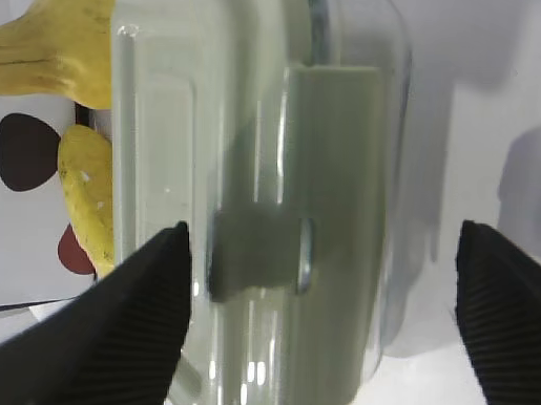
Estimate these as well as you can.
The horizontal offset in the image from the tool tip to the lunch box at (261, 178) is 1.3 centimetres left.
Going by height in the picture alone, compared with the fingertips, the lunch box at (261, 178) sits higher.
